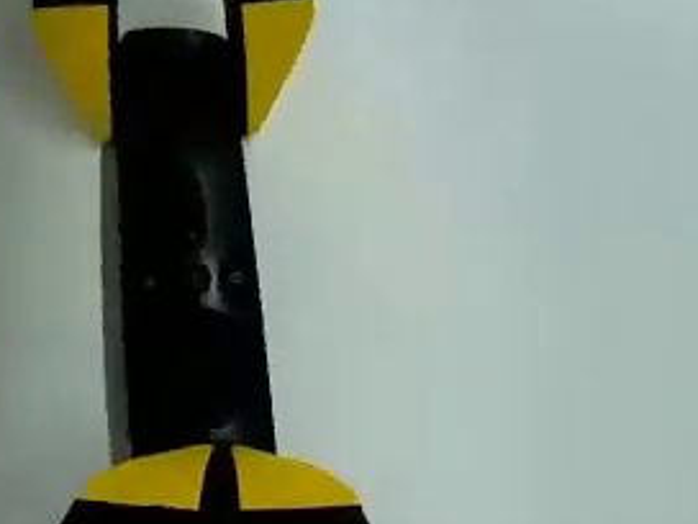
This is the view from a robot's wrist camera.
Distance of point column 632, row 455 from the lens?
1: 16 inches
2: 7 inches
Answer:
2: 7 inches
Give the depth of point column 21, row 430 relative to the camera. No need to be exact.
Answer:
5 inches
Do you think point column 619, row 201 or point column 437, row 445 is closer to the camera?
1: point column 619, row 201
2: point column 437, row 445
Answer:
2: point column 437, row 445
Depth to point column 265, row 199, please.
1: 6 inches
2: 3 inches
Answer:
1: 6 inches
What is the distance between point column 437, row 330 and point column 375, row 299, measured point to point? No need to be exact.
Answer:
1 inch
